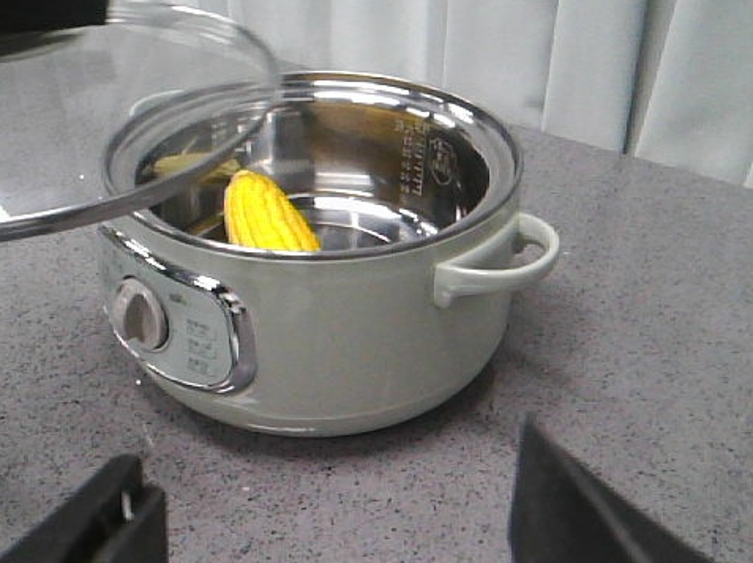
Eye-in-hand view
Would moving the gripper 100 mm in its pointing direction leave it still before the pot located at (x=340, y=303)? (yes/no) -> Yes.
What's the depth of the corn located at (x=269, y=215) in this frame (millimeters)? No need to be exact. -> 465 mm.
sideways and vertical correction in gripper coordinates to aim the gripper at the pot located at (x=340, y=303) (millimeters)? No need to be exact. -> Right 5 mm; down 62 mm.
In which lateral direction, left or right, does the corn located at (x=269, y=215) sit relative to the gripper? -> Left.
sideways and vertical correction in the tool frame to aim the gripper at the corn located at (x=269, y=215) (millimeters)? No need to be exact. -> Left 35 mm; down 49 mm.
